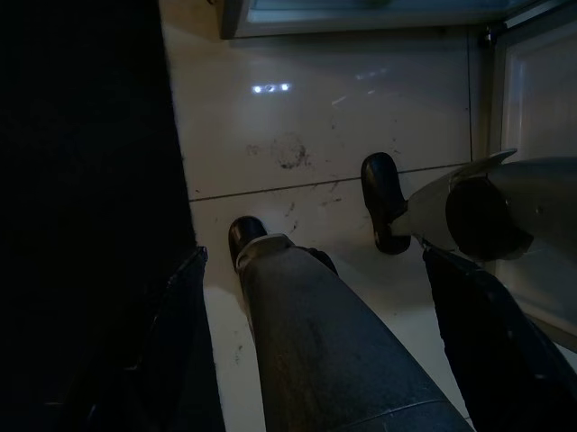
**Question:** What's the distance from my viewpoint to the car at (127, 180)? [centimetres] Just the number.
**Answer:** No car in this image.

